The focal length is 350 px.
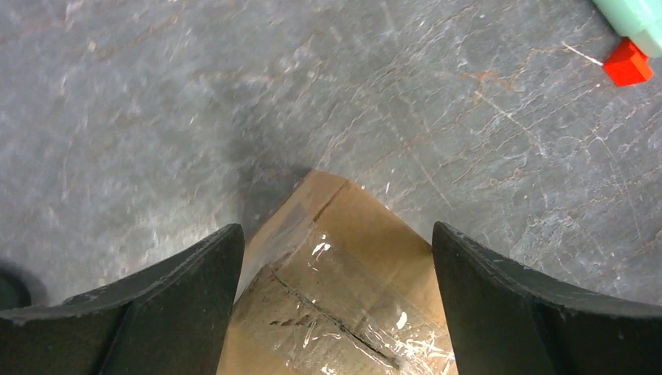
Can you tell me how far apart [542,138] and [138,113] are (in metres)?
0.31

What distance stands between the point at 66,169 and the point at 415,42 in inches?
9.94

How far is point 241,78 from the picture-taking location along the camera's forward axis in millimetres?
239

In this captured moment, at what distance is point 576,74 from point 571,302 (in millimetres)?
293

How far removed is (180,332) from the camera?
0.299 ft

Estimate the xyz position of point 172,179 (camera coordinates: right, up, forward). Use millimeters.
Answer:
(-106, 5, 237)

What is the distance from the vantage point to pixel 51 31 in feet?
0.71

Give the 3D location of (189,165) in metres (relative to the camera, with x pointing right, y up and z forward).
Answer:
(-0.095, 0.015, 0.238)

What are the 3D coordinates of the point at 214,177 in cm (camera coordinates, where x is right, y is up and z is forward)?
(-8.0, 0.7, 24.2)

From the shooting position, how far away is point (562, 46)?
11.02 inches

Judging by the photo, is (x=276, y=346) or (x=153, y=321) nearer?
(x=153, y=321)

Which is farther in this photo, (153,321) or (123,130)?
(123,130)

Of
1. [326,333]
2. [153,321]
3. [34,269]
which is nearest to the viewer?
[153,321]

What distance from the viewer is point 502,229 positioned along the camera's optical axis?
28.5 cm

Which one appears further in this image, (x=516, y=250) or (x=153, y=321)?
(x=516, y=250)

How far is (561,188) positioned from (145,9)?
34.2 centimetres

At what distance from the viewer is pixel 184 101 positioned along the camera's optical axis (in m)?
0.23

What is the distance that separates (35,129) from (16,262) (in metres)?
0.08

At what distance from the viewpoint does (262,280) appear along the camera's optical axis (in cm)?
13.2

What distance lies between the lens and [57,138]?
0.22 m

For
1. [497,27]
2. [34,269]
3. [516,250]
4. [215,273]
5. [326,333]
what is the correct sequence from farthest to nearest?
[516,250] > [497,27] > [34,269] > [326,333] > [215,273]

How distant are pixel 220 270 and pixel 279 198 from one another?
131 millimetres

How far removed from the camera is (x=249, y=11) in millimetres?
236
